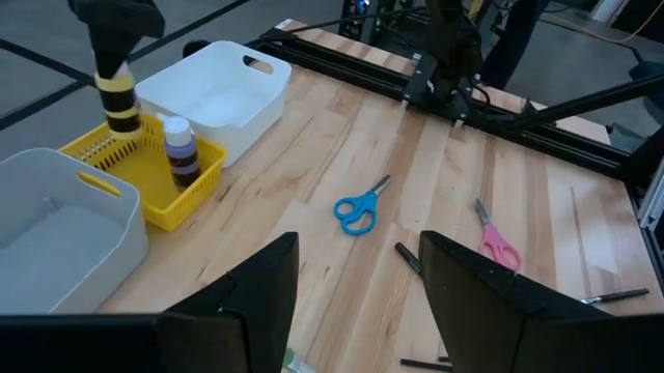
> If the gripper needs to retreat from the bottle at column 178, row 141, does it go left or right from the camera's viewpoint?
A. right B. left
A
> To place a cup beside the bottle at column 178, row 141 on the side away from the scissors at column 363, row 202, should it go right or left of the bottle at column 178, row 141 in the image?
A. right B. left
B
